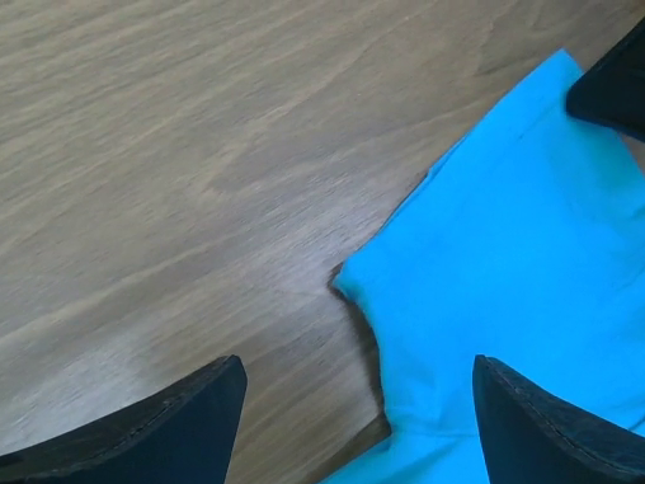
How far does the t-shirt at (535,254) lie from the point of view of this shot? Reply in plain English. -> Depth: 22.8 centimeters.
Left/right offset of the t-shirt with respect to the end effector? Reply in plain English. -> 7.9 centimeters to the right, more or less.
